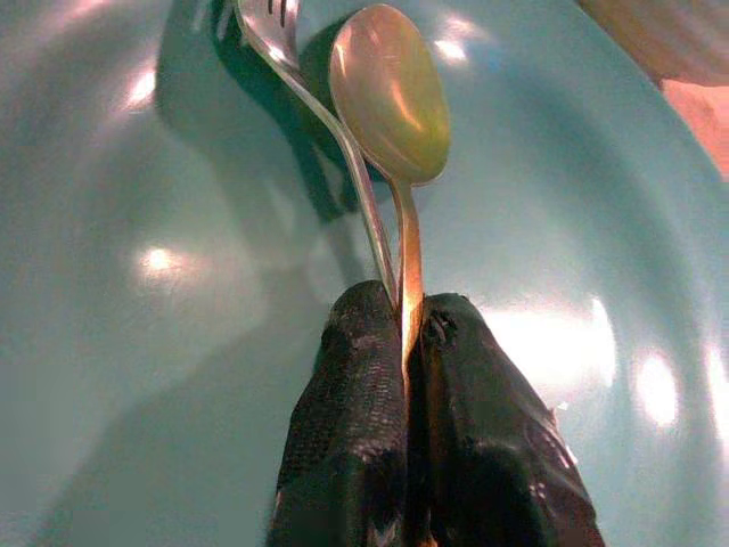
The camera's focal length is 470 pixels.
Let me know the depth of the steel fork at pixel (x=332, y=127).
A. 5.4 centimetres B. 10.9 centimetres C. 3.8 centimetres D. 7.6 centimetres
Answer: B
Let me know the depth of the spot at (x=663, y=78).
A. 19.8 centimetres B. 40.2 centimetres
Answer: A
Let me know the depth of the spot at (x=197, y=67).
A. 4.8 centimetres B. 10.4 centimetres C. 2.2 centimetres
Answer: B
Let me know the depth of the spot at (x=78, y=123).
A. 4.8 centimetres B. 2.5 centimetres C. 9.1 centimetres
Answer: C
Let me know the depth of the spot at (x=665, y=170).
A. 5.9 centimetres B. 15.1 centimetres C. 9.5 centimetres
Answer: B
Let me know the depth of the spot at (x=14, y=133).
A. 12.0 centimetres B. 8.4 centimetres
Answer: B
